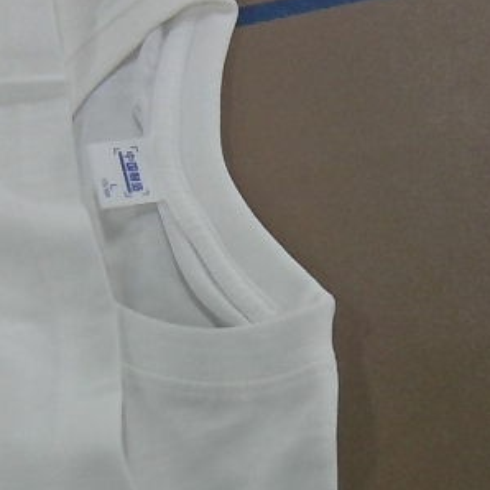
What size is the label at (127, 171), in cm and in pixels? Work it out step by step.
Real size ≈ 2.4 cm
Edges: (92, 178), (149, 168)
Apparent size = √((149 − 92)² + (178 − 168)²) = 58 px
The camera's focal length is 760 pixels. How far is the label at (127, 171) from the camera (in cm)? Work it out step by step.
Depth = focal length × real size / apparent size = 760 × 2.4 / 58 = 31.4 cm
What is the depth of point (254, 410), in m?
0.265
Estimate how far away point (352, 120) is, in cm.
30.1
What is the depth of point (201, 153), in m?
0.305
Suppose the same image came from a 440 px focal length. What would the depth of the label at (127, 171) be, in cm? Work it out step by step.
Depth = focal length × real size / apparent size = 440 × 2.4 / 58 = 18.2 cm
